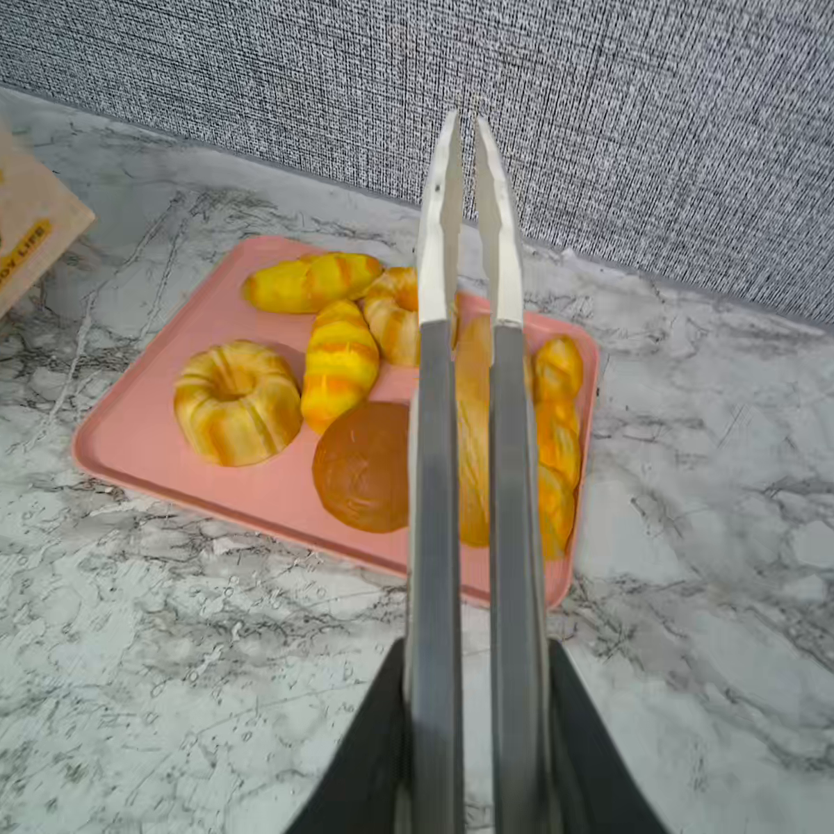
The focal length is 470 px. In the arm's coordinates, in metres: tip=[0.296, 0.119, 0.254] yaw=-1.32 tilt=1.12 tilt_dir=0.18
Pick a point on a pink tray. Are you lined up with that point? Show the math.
Pink tray: at (128, 447)
Going straight down, the gripper lands at: (476, 667)
Error right in the image ≈ -0.237 m
Error up in the image ≈ 0.176 m
Image right, in the arm's axes = (cos(yaw), sin(yaw)) = (cos(-1.32), sin(-1.32)) = (0.248, -0.969)
Image up, in the arm's axes = (-sin(yaw), cos(yaw)) = (0.969, 0.248)
Move = error right × image right + error up × image up = -0.237 × (0.248, -0.969) + 0.176 × (0.969, 0.248) = (0.112, 0.273) m
Target = tip + move = (0.296, 0.119) + (0.112, 0.273) = (0.408, 0.392) m
Length of the move = √(0.112² + 0.273²) = 0.295 m
Lined up (within 0.02 m)? 0.295 ≥ 0.02, so no
